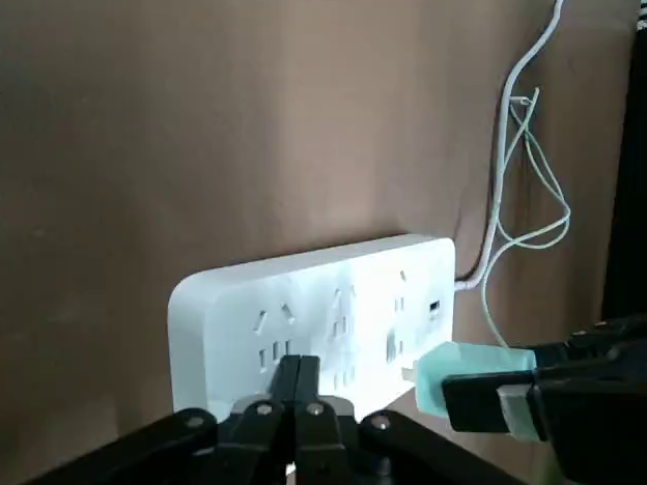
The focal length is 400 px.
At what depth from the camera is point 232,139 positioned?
6.45 inches

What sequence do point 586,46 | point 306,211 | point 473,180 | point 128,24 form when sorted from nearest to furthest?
1. point 128,24
2. point 306,211
3. point 473,180
4. point 586,46

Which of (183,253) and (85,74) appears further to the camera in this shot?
(183,253)

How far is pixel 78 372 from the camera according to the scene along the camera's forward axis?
5.05 inches

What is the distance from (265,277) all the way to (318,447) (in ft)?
0.25

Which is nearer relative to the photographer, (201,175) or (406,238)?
(201,175)

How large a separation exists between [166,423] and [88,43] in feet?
0.37

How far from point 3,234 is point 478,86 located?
33.8 centimetres

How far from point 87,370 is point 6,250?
0.04 metres

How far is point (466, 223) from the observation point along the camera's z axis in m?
0.34

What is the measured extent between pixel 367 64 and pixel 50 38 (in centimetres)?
15.5

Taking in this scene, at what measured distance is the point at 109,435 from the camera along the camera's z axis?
137 mm

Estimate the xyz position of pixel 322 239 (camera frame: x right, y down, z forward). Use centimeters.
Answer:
(0.0, -0.1, 20.9)

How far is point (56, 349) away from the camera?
123mm

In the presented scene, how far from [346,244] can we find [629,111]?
41.19 inches

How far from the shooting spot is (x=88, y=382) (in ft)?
0.43

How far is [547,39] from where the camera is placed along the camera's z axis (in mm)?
464

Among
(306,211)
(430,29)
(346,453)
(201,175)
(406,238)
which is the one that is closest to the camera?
(346,453)

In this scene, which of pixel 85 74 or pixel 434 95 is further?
pixel 434 95

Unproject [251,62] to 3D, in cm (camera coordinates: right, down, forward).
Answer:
(-3.0, -7.5, 16.7)

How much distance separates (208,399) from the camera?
13.5 centimetres

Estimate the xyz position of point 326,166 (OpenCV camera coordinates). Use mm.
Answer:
(1, -39, 206)

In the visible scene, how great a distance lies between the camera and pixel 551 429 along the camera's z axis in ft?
0.46
